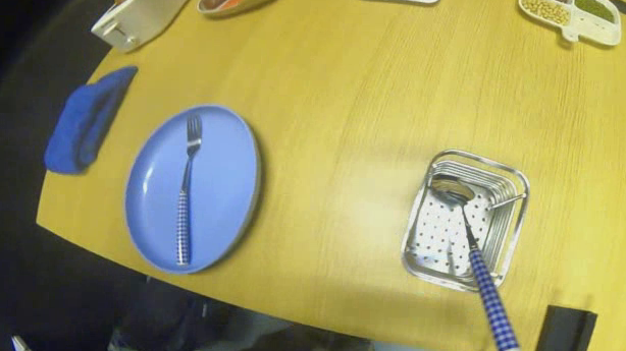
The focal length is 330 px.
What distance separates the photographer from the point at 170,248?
1.247 ft

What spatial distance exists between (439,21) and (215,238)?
1.279 feet

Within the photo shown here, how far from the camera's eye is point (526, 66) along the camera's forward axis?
0.32 m

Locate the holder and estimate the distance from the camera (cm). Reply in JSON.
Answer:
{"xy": [436, 241], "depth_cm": 28.8}

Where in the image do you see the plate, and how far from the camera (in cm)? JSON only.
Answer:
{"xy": [193, 189], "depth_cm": 39.5}

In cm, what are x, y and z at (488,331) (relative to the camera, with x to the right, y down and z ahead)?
(16.5, 17.3, 25.7)

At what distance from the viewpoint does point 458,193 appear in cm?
28.2

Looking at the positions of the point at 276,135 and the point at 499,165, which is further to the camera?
the point at 276,135

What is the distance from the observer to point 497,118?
31.3 centimetres

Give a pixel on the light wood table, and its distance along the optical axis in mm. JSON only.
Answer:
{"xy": [401, 118], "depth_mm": 343}

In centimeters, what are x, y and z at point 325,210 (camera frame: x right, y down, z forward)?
(1.3, 4.0, 34.0)

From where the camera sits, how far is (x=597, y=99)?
0.29 metres

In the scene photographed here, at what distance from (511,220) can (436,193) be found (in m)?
0.08

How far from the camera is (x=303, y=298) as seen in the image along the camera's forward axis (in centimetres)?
32.5

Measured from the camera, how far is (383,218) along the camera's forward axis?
0.32 metres

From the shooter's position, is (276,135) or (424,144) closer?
(424,144)

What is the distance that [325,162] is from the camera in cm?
35.4

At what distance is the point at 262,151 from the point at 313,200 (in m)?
0.09

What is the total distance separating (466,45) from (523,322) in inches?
14.58

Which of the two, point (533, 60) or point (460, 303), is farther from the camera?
point (533, 60)
